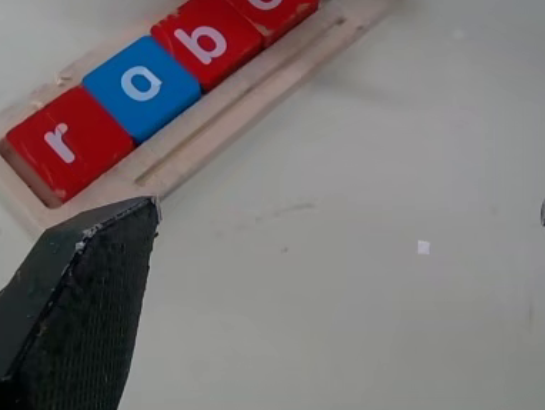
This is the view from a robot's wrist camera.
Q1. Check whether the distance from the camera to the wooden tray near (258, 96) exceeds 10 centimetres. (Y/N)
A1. Y

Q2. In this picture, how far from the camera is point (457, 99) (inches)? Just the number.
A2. 8.3

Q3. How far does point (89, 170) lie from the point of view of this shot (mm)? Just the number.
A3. 184

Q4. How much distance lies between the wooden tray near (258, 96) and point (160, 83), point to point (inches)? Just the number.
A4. 1.4

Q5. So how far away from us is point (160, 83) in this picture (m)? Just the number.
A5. 0.197

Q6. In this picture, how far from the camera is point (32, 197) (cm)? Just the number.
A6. 18.2

